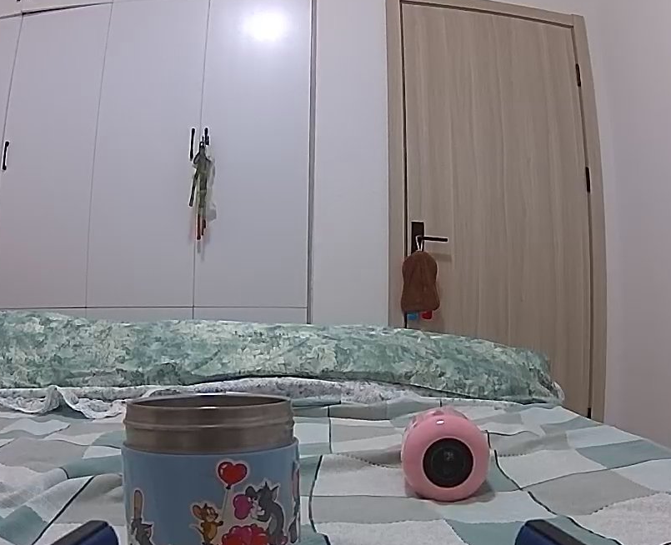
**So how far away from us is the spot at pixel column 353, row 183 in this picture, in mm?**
It's about 2408 mm away.

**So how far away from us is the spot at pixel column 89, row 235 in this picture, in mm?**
It's about 2306 mm away.

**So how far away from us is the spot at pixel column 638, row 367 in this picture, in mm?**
It's about 2216 mm away.

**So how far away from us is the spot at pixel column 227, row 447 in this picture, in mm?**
It's about 240 mm away.

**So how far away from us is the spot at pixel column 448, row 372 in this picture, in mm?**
It's about 1157 mm away.

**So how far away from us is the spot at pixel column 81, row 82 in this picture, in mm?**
It's about 2373 mm away.

